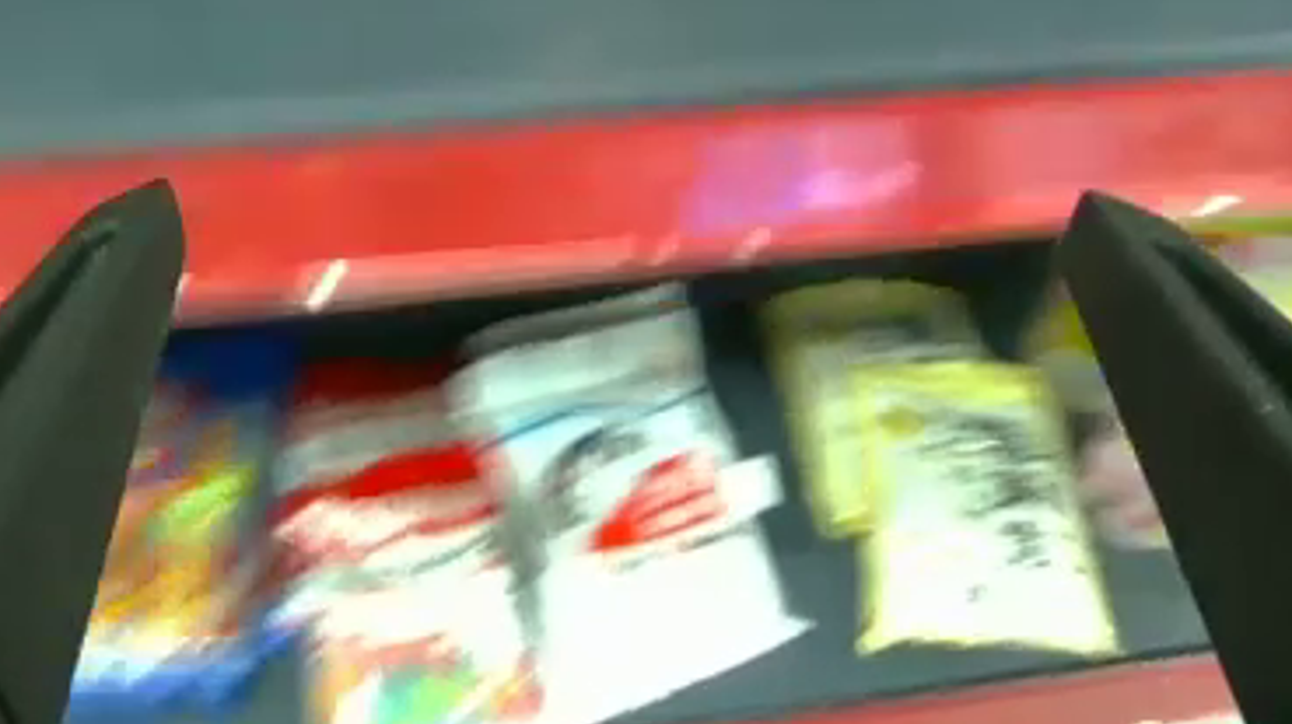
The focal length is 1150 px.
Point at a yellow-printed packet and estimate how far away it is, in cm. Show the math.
Position in the image: (978, 561)
Edge pixels: (873, 507), (1076, 507)
Apparent size = 1076 - 873 = 203 px
True size ≈ 12.4 cm
Distance = focal length · true size / apparent size = 1150 · 12.4 / 203 = 70.2 cm
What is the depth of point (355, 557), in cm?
63.8
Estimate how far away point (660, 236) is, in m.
0.315
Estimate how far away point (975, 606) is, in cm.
64.4
